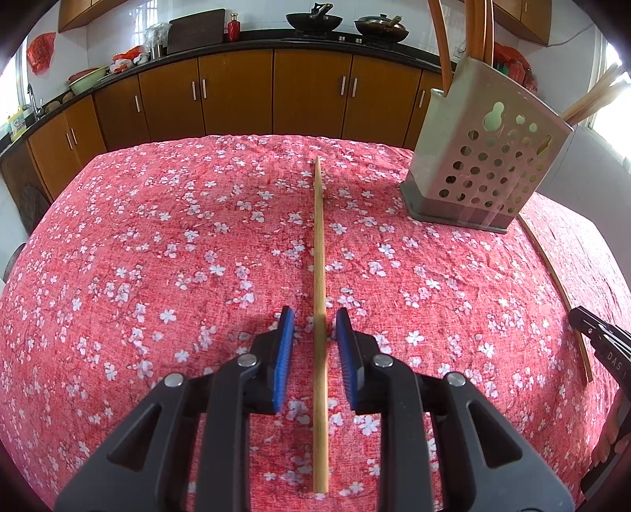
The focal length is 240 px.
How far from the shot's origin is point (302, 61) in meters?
0.87

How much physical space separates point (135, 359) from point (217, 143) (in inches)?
9.84

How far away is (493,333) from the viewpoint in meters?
0.13

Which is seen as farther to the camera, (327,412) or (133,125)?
(133,125)

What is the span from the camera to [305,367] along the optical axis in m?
0.11

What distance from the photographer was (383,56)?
2.767ft

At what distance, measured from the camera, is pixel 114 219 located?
16.5 centimetres

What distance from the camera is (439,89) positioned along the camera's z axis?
947mm

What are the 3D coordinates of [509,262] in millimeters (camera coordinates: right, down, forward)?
(183, 5, 175)

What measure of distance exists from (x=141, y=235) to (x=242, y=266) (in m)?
0.10

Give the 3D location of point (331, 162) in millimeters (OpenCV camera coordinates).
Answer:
(17, -99, 239)

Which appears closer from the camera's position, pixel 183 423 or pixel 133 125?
pixel 183 423

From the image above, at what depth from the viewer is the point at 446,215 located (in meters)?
0.19

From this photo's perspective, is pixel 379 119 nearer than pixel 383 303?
No

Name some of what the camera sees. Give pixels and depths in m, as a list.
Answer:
- wooden chopstick (320, 253): 0.157 m
- perforated grey utensil holder (481, 166): 0.147 m
- red floral tablecloth (157, 243): 0.154 m

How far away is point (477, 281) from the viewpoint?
0.513 ft

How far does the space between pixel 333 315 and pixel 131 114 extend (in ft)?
5.14

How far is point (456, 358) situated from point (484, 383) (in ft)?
0.09
